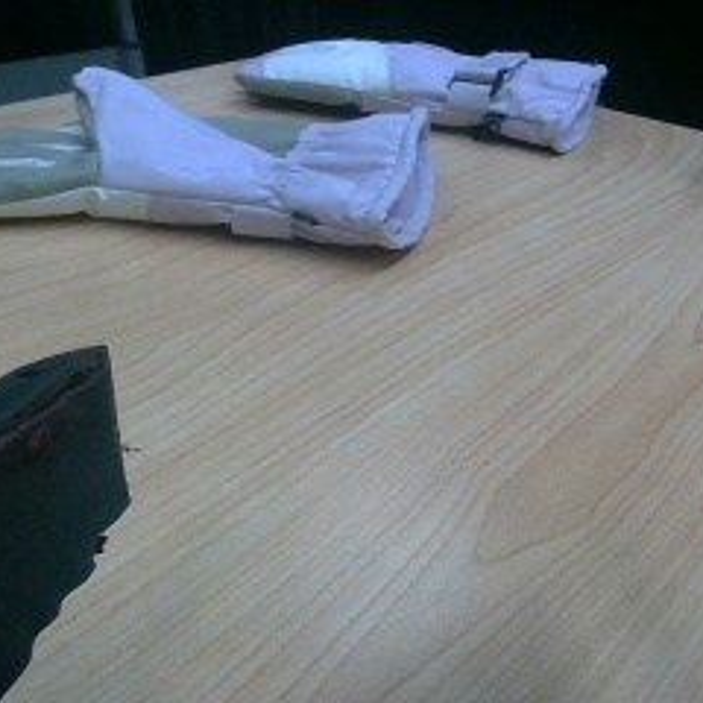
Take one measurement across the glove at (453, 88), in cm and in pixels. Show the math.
Real size: about 22.7 cm
Opposite edges: (256, 58), (592, 110)
Size in pixels = sqrt((592 - 256)^2 + (110 - 58)^2) = 340 px
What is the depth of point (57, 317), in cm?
23.4
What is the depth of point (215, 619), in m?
0.139
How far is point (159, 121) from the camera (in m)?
0.294
